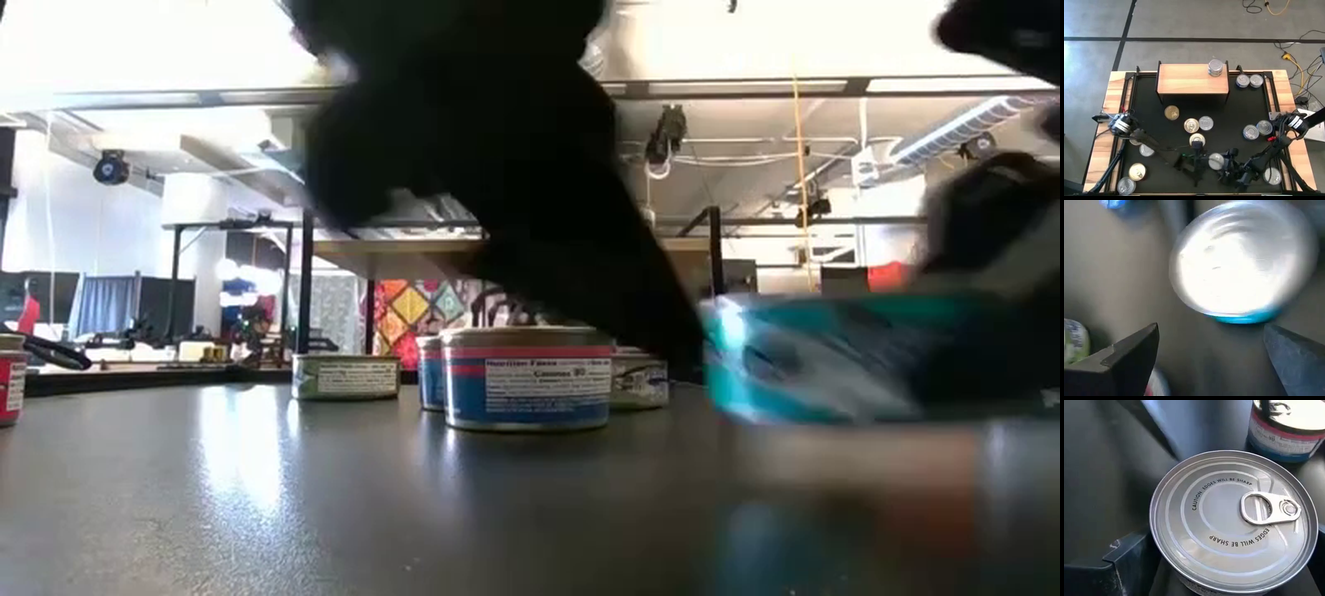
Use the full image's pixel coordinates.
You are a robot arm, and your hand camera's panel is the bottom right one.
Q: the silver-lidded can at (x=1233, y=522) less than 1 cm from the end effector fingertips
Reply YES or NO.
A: NO
